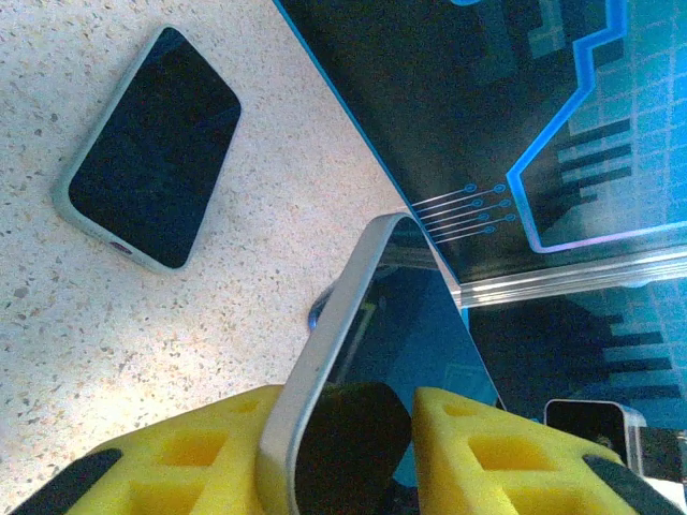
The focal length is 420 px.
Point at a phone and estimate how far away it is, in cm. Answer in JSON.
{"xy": [136, 187], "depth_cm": 21.5}
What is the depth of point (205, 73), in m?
0.28
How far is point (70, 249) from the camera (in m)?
0.19
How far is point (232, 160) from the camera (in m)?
0.30
